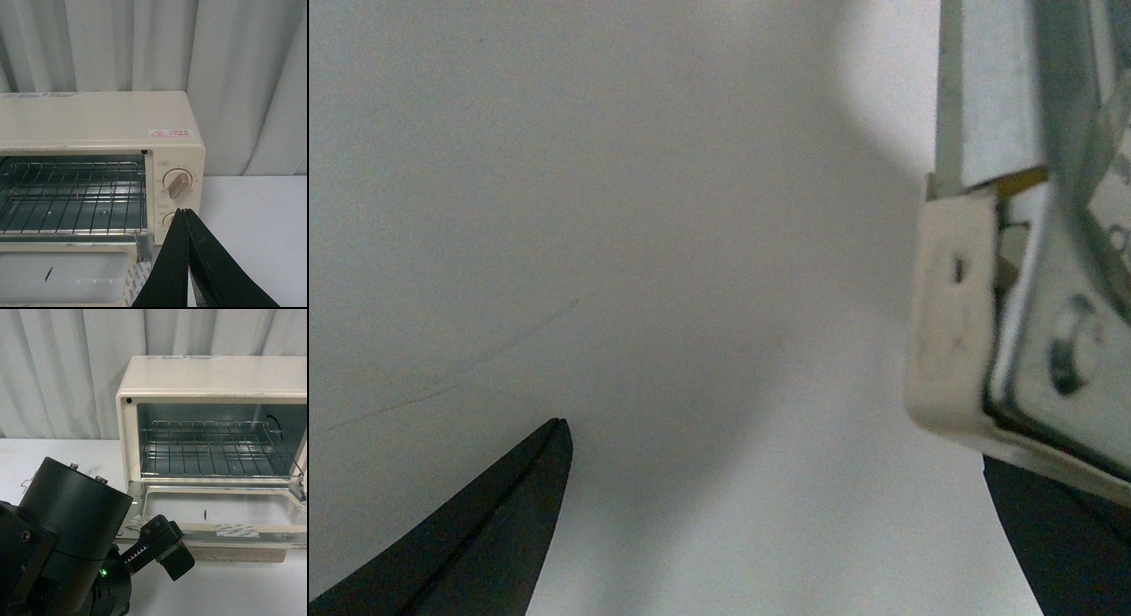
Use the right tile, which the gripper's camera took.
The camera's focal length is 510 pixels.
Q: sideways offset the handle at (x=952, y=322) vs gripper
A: Right by 1.7 cm
